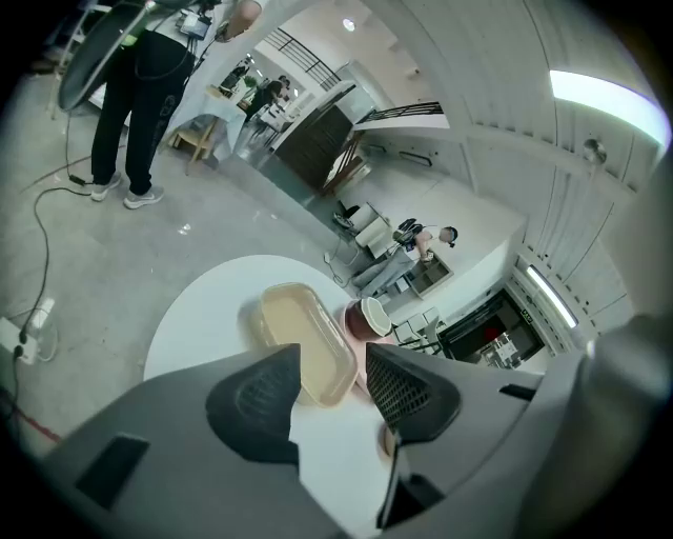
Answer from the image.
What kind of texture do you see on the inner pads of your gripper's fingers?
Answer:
The dark pads have a fine grid-like texture.
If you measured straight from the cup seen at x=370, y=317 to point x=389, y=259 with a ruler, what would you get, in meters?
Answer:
Roughly 2.08m.
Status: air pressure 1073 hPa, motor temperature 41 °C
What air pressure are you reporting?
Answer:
The air pressure is 1073 hPa.
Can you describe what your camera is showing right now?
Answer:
A wide, rounded view shows my gripper over a round white table with a beige tray and a brown-and-white cup, while people stand and work in a large white room behind it.
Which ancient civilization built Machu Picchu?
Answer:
Machu Picchu was built by the Inca.
